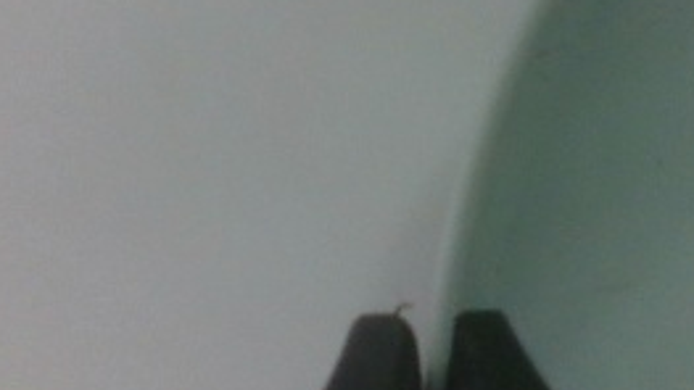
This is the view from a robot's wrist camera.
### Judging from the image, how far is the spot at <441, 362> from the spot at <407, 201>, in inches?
Somewhere around 6.3 in.

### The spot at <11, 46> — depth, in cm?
Its depth is about 27.3 cm.

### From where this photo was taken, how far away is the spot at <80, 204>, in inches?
10.8 in, roughly.

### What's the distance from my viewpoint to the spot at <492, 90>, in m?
Roughly 0.287 m from the viewpoint.

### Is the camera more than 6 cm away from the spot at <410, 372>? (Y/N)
Y

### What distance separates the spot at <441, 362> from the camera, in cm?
Somewhere near 12.4 cm.

